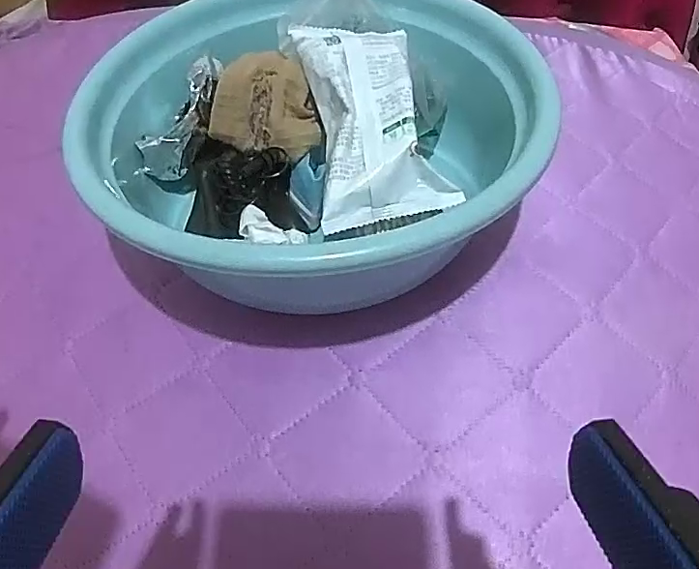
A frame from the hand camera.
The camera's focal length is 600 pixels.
> how far between the surface at 625,68 and the surface at 567,6
Give it in inches.
25.5
> Need the closer of the surface at 575,359 and the surface at 52,441 to the camera.
surface at 52,441
> Which one's nearer, the surface at 551,543 or the surface at 201,431?
surface at 551,543
> For the surface at 625,68 and the surface at 361,343, which is farther from the camera?
surface at 625,68
> Estimate depth: the surface at 567,6. Give it in inches.
38.8
